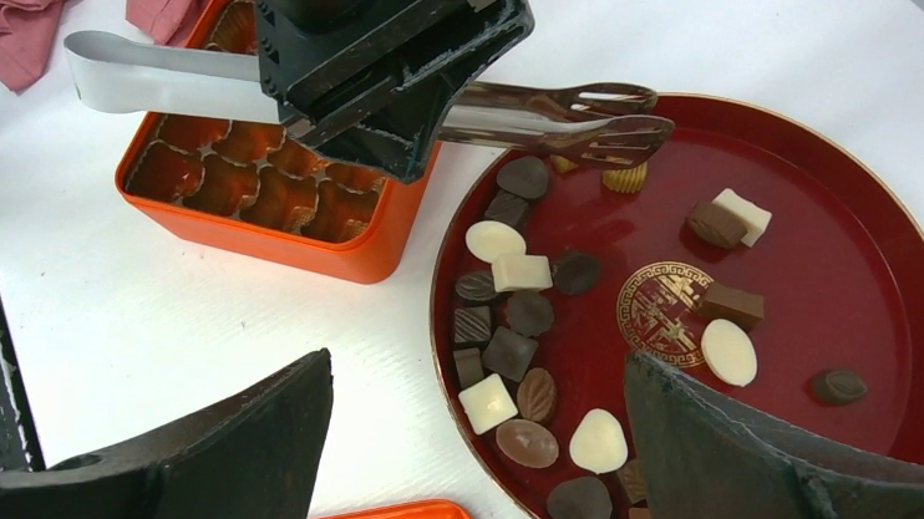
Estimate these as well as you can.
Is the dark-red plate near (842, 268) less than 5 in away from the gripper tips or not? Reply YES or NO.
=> NO.
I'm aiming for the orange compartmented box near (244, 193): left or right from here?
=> Left.
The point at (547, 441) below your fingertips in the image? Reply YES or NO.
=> YES.
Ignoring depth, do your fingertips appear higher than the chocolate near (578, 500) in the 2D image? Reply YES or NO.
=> YES.
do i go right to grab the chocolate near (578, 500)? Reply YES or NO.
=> YES.
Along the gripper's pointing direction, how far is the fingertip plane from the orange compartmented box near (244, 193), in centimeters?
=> 20.9 cm.
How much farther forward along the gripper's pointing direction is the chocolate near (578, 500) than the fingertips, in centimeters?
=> 1.8 cm.
